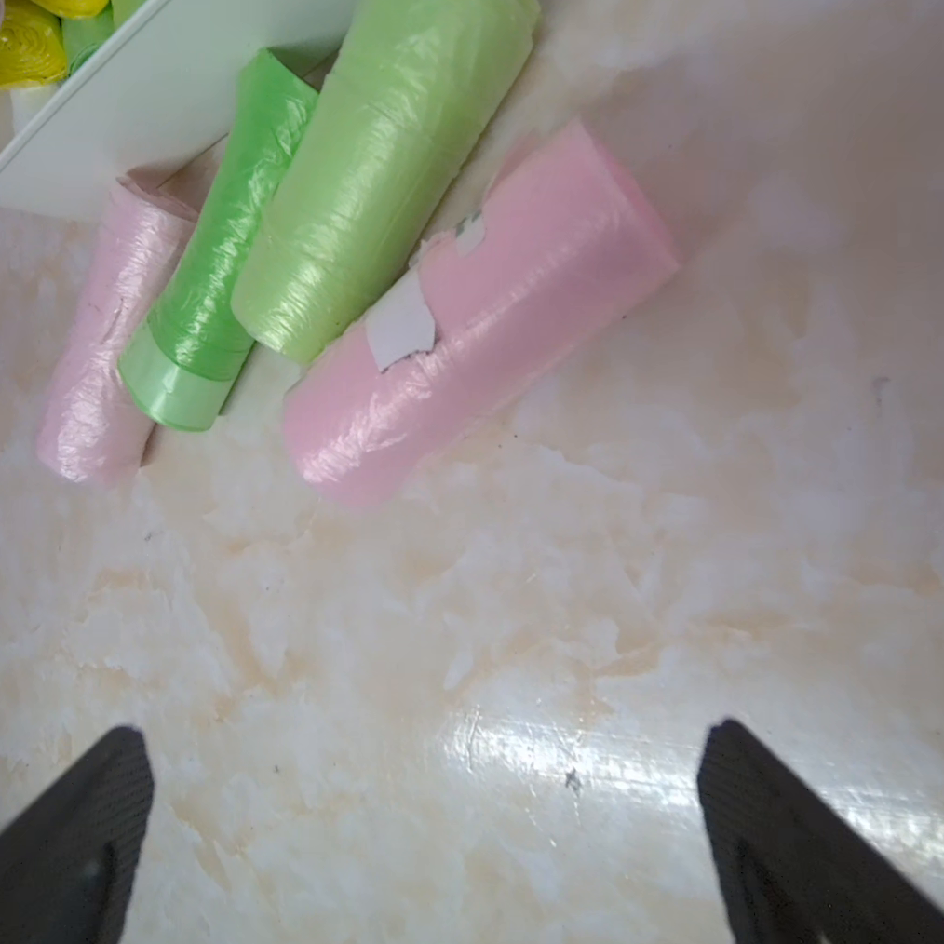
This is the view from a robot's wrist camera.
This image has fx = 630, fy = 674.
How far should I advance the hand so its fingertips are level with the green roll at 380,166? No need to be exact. About 15 cm, forward only.
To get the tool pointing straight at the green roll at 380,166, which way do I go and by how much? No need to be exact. Approximately 1 cm to the left and 6 cm up.
